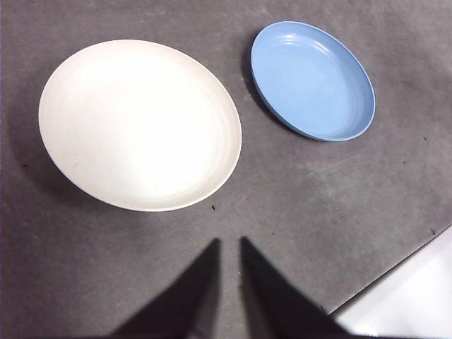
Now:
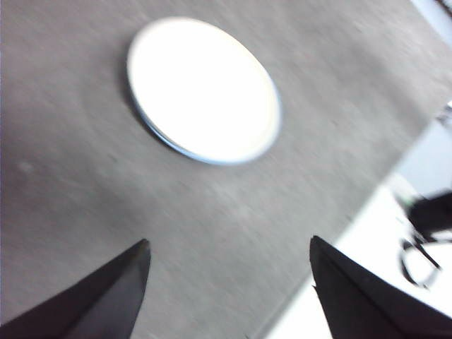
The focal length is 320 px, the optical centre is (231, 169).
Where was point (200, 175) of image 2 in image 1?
[295, 150]
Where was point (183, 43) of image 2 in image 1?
[294, 36]
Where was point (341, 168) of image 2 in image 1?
[427, 180]
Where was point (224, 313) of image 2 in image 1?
[303, 278]
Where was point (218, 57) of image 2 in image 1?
[322, 55]
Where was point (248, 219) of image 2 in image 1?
[334, 201]
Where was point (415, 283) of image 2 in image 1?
out of view
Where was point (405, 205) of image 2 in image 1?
out of view
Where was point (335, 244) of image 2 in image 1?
[415, 249]
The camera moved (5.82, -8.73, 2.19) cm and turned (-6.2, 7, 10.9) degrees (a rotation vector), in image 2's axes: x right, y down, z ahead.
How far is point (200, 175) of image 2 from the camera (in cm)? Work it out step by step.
Match in image 1: (295, 150)
Lens distortion: small
Corrected for the turn = (295, 150) rotated by (6.2, -7, -10.9) degrees = (248, 108)
Disparity in y = 108 - 175 = -67 px
Pixels from centre = 108 - 169 = -61 px
Depth = (focal length · move down - pixels from centre · move ahead) / disparity = (320 · (-8.73) - (-61) · 2.19) / (-67) = (-2793.6 - (-133.59)) / (-67) = -2660.01 / (-67) = 39.7 cm
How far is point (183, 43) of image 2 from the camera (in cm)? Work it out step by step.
Match in image 1: (294, 36)
Lens distortion: small
Corrected for the turn = (294, 36) rotated by (6.2, -7, -10.9) degrees = (226, -11)
Disparity in y = -11 - 43 = -54 px
Pixels from centre = -11 - 169 = -180 px
Depth = (focal length · move down - pixels from centre · move ahead) / disparity = (320 · (-8.73) - (-180) · 2.19) / (-54) = (-2793.6 - (-394.2)) / (-54) = -2399.4 / (-54) = 44.4 cm
